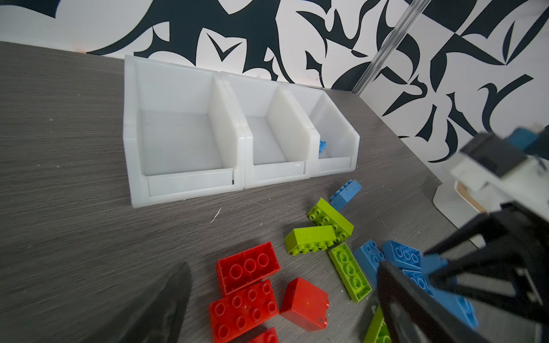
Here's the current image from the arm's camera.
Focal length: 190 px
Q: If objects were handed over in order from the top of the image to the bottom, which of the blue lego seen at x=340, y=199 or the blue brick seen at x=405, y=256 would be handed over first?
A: the blue lego
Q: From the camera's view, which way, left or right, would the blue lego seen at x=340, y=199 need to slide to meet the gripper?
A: left
